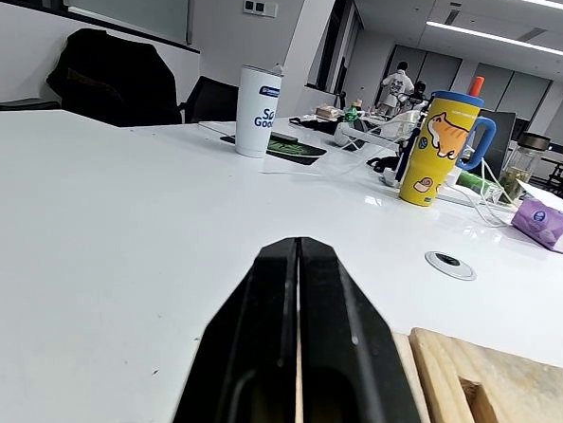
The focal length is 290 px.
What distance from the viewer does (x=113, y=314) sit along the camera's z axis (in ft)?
0.58

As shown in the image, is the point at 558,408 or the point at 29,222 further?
the point at 29,222

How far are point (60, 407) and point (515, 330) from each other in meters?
0.33

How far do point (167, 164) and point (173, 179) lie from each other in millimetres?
69

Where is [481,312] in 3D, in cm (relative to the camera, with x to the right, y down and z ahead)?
(19.0, 9.6, 26.0)

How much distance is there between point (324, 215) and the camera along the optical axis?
404 mm

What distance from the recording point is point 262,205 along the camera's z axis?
391mm

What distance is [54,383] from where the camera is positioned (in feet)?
0.44

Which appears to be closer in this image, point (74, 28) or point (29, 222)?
point (29, 222)

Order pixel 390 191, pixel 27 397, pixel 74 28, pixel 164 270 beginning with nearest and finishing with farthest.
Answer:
pixel 27 397, pixel 164 270, pixel 390 191, pixel 74 28

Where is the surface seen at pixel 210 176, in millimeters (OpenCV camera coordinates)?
(-108, -53, 449)

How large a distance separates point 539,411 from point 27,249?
13.47 inches

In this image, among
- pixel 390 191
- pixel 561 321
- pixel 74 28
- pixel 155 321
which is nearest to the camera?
pixel 155 321

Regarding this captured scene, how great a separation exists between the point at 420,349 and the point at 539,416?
65mm

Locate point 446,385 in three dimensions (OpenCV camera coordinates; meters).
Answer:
(0.090, 0.094, 0.148)

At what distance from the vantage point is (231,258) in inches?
10.21

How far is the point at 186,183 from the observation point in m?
0.40

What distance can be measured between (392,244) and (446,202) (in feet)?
1.24

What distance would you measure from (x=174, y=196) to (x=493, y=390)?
34.1cm

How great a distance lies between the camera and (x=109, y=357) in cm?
15.2

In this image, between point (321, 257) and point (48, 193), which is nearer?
point (321, 257)

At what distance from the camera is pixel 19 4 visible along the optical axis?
4.150 ft

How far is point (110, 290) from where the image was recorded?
0.641 ft
